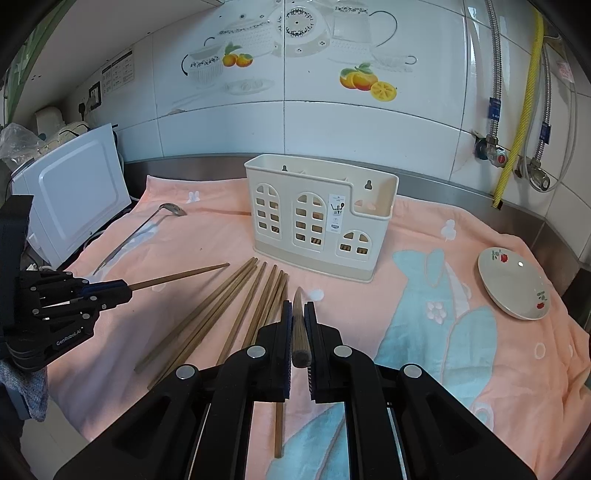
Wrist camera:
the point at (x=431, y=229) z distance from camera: 38.1 centimeters.
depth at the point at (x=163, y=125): 42.1 centimeters.
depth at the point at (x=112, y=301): 15.8 centimeters.
